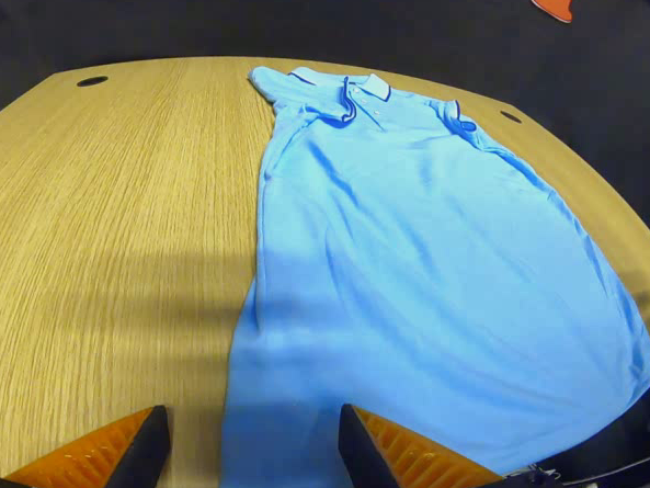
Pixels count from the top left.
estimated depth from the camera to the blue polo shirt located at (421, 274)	23.4 centimetres
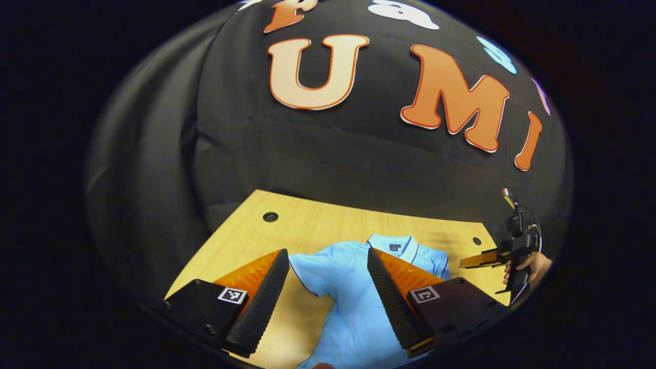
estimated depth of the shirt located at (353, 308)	27.2 centimetres
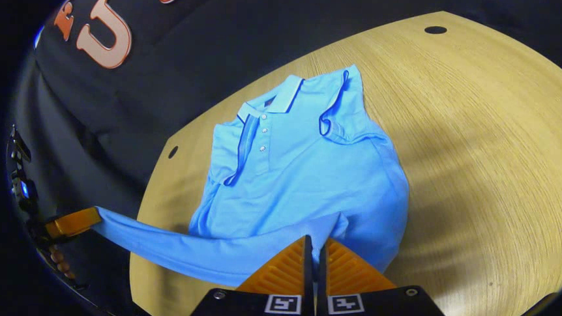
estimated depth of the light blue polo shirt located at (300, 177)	25.2 centimetres
